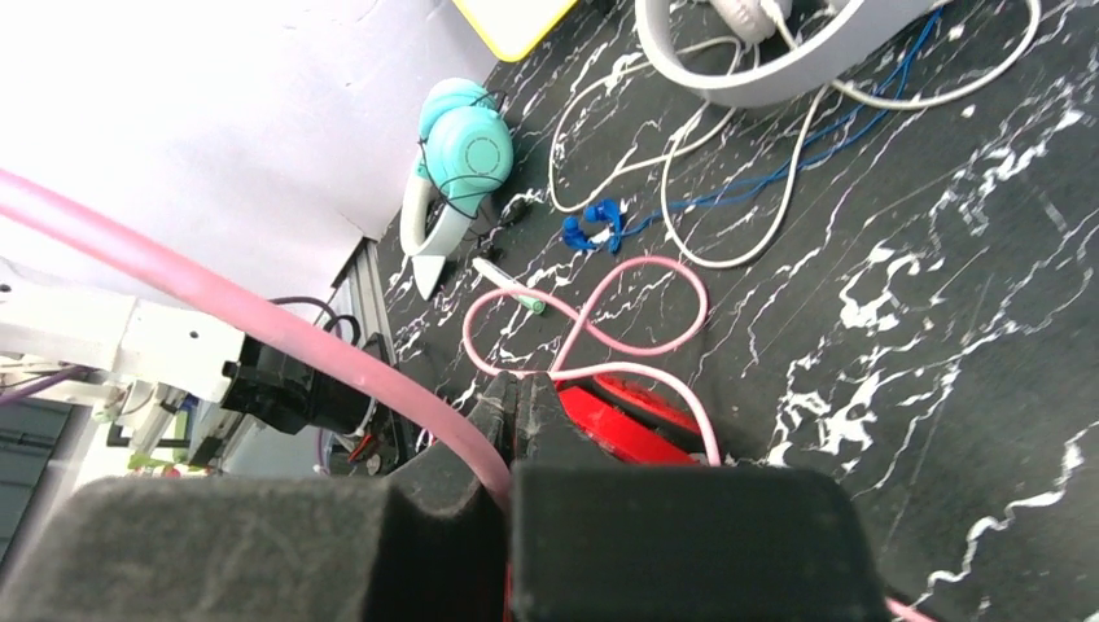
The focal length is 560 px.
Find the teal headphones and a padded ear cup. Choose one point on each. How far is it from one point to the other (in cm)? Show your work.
Teal headphones: at (467, 152), depth: about 50.7 cm
Padded ear cup: at (455, 91), depth: about 56.3 cm
Gap across the image: about 8.1 cm
Depth gap = 56.3 - 50.7 = 5.6 cm
Distance = sqrt(gap across the image^2 + depth gap^2) = sqrt(8.1^2 + 5.6^2) = 9.8 cm
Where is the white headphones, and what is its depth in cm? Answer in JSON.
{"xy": [806, 58], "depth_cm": 28.2}
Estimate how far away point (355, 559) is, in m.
0.031
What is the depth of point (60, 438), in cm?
226.2
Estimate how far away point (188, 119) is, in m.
0.646
